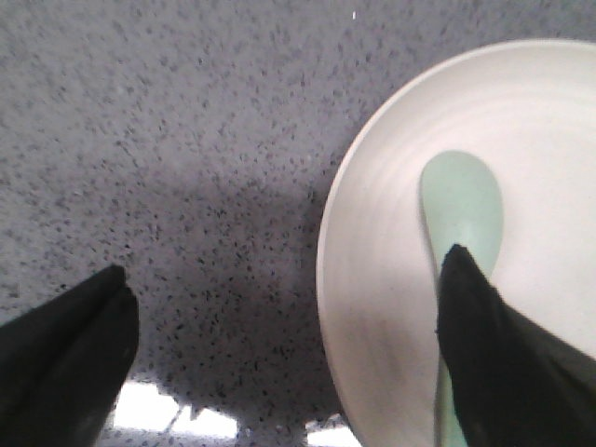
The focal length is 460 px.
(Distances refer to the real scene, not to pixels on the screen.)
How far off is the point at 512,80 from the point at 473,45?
39mm

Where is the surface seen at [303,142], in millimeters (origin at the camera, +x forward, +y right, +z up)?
(229, 2, 31)

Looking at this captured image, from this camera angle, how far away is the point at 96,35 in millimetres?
240

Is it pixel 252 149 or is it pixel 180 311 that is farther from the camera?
pixel 252 149

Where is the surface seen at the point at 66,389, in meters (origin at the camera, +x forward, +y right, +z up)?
(0.074, -0.037, -0.030)

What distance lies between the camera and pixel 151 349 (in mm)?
198

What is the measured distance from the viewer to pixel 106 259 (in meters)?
0.208

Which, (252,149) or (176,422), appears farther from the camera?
(252,149)

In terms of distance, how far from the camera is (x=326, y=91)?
237 mm

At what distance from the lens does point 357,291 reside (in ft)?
0.675

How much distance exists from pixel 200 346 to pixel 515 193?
0.164 meters

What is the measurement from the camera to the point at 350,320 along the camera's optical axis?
0.659 ft

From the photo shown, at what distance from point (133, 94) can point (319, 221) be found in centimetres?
11.4

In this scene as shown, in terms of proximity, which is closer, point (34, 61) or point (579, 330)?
point (579, 330)

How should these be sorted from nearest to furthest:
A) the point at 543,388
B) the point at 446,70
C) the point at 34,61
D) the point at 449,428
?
the point at 543,388
the point at 449,428
the point at 446,70
the point at 34,61

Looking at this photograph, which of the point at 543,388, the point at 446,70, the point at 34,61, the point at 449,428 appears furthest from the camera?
the point at 34,61

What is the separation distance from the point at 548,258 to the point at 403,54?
0.412 ft

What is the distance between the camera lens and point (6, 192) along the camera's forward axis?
0.215m

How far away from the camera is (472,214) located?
0.214m

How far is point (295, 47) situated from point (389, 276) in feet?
0.422

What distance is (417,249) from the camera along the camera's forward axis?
21.5 cm

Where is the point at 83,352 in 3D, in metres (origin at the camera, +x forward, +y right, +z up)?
(0.078, -0.037, -0.025)

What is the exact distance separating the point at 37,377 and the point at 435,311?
17.3 cm
